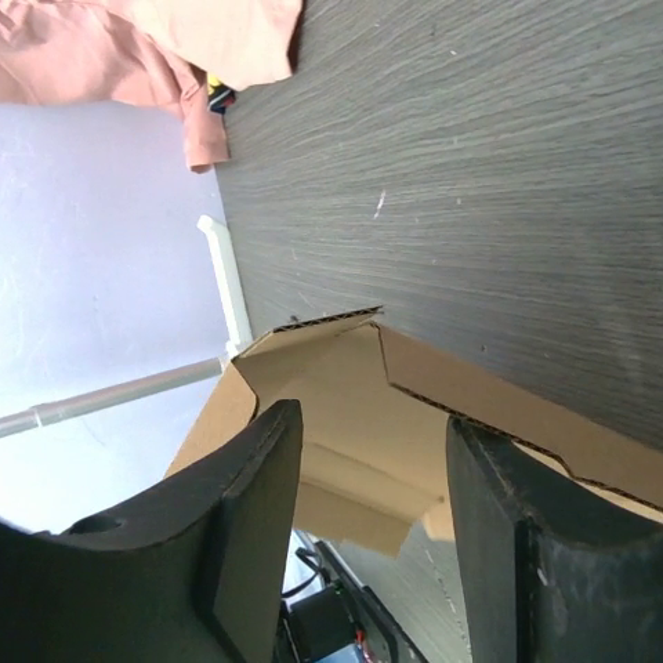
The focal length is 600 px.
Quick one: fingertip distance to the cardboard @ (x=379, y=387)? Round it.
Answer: 0.02 m from the fingertips.
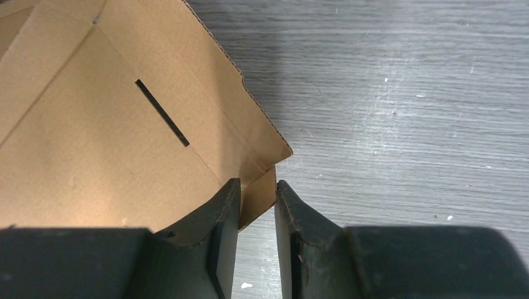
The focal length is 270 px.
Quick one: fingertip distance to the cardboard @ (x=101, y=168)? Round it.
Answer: 0.12 m from the fingertips.
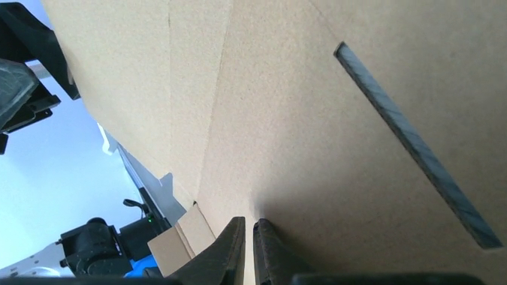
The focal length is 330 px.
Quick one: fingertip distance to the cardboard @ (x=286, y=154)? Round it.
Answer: 0.06 m from the fingertips.
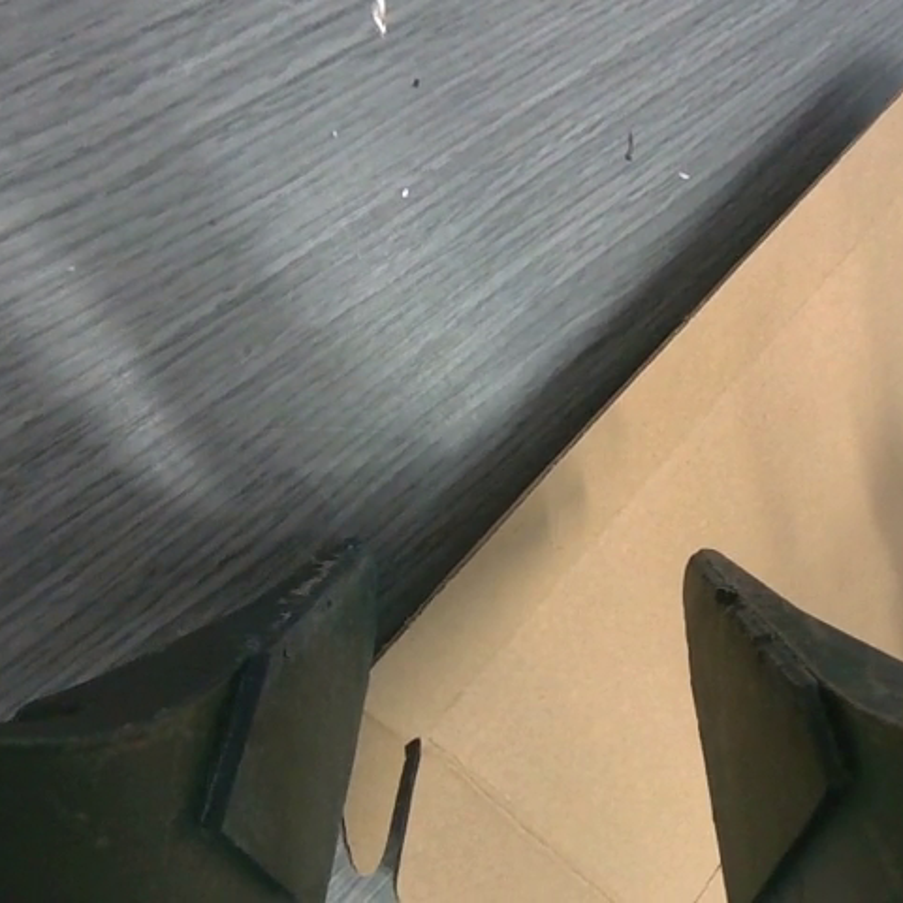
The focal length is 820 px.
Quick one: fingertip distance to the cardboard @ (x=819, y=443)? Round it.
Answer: 0.12 m from the fingertips.
